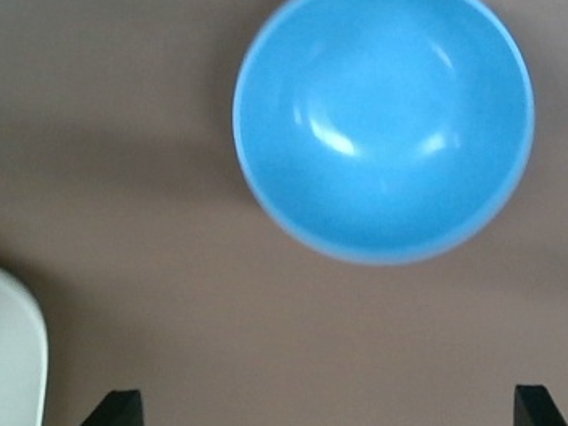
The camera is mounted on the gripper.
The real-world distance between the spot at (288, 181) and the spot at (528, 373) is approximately 20.8 centimeters.
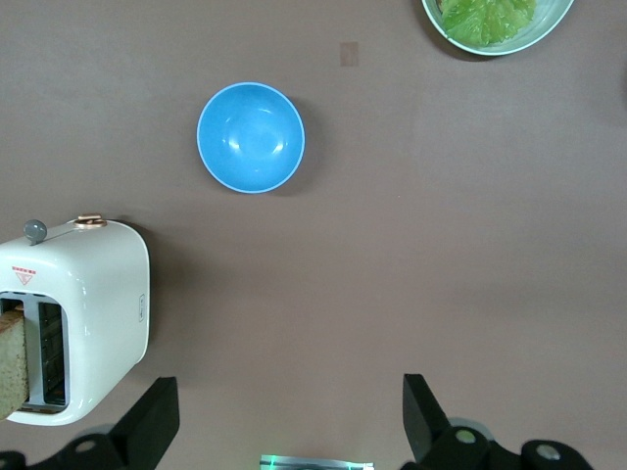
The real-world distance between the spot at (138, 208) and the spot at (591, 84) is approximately 64.5 centimeters.
